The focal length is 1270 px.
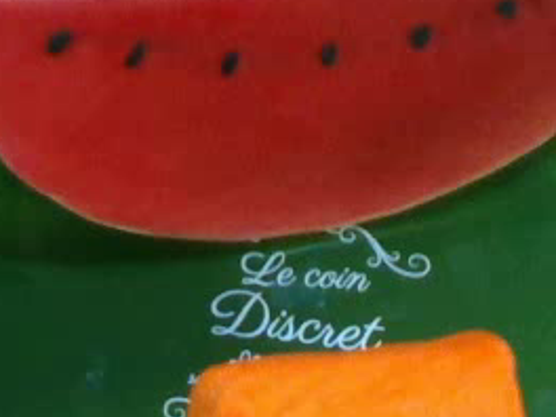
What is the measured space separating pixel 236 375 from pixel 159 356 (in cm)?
10.8

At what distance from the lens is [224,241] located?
30.1 centimetres

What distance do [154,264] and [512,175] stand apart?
8.7 centimetres

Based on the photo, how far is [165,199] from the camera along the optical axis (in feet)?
0.896

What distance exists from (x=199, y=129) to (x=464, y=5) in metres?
0.056

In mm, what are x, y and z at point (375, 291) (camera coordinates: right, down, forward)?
(23, 19, 300)

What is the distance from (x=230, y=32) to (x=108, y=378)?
91mm

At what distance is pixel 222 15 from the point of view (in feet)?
0.780

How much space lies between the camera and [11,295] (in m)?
0.292

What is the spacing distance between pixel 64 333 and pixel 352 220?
0.072m

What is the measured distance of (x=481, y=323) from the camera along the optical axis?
300 mm

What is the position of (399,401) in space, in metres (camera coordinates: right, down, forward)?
(0.017, 0.027, 0.181)

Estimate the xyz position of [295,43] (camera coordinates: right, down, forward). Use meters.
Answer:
(0.003, -0.031, 0.247)

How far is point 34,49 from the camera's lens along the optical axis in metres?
0.232

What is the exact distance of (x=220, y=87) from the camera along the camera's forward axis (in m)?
0.251

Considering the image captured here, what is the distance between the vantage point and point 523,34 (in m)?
0.261

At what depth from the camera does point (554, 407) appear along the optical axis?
0.295m

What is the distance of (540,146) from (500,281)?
0.034 metres
